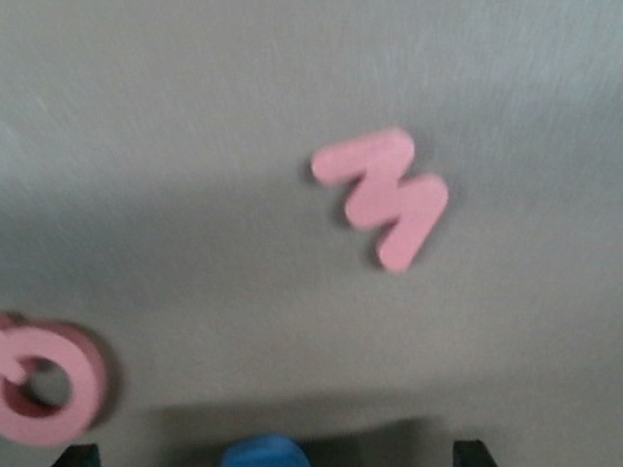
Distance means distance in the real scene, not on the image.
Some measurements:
The vector from the spot at pixel (238, 0) to the spot at pixel (387, 318) has a length of nine centimetres.
The real-world distance between the spot at pixel (546, 426) and the spot at pixel (267, 247) is approximately nine centimetres.
In camera coordinates, the spot at pixel (68, 182) has a depth of fifteen centimetres.
The distance between the lens and the spot at pixel (387, 318) is sixteen centimetres.
